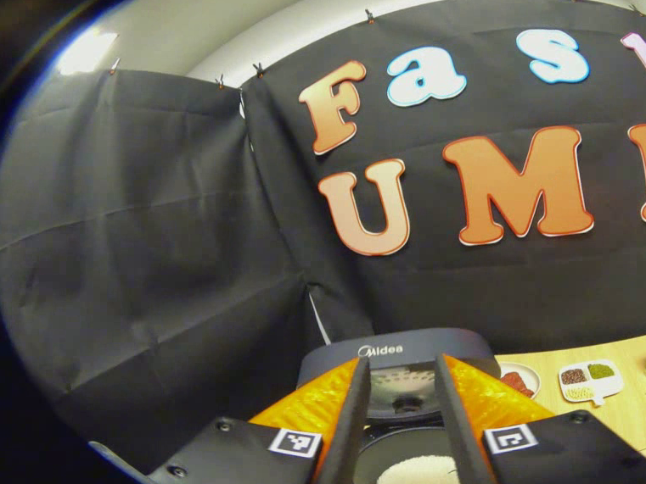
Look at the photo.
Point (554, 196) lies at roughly 44.4 cm from the camera.
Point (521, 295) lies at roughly 56.1 cm from the camera.
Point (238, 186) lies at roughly 98.3 cm from the camera.
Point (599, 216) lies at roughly 38.0 cm from the camera.
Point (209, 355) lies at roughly 67.4 cm from the camera.
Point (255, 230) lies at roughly 98.0 cm from the camera.
